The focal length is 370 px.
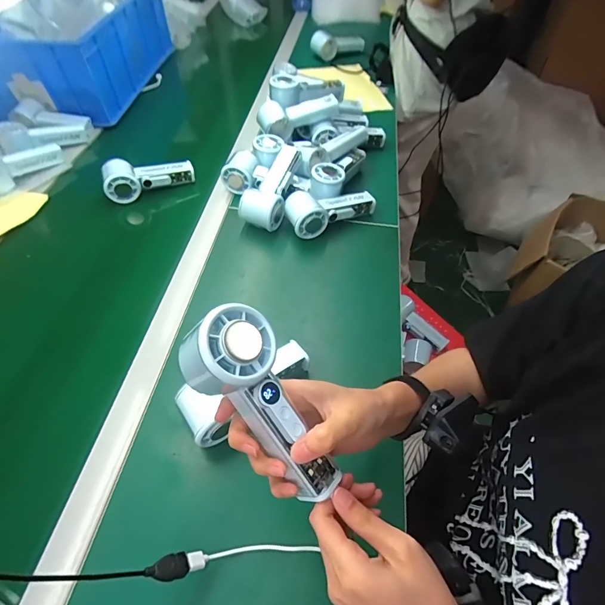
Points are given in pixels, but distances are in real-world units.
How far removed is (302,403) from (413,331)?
23.16 inches

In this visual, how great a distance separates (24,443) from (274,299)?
59.9 cm

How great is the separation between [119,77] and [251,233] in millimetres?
587

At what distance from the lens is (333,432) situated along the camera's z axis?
9.88 inches

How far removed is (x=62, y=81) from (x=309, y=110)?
0.523 meters

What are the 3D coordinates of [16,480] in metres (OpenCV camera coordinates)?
(-0.531, 0.330, 0.689)

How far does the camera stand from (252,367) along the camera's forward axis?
10.11 inches

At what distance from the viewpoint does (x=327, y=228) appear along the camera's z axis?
62.0cm

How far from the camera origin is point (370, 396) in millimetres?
306

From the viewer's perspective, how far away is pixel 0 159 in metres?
0.670

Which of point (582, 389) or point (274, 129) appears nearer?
point (582, 389)

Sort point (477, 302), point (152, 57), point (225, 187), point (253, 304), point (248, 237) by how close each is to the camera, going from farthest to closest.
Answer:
point (477, 302) > point (152, 57) > point (225, 187) > point (248, 237) > point (253, 304)

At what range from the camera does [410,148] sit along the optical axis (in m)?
1.054

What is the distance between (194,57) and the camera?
1236mm

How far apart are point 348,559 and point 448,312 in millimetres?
1414

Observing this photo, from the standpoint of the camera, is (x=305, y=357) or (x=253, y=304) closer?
(x=305, y=357)

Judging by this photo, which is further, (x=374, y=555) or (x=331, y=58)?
(x=331, y=58)

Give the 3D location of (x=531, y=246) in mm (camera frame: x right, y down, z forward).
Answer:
(907, -221, 1467)

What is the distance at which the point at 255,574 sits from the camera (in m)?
0.341

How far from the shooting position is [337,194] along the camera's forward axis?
636mm

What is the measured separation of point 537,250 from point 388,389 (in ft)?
4.668

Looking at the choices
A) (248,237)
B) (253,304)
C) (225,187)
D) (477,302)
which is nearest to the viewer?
(253,304)

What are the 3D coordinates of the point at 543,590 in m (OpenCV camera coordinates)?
(0.157, 0.187, 0.241)
